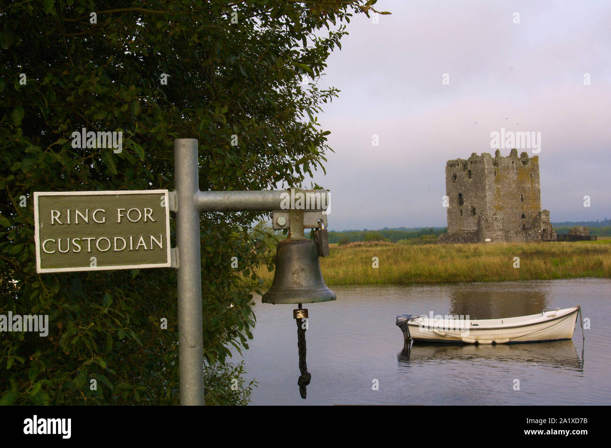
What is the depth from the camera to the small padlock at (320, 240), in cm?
353.9
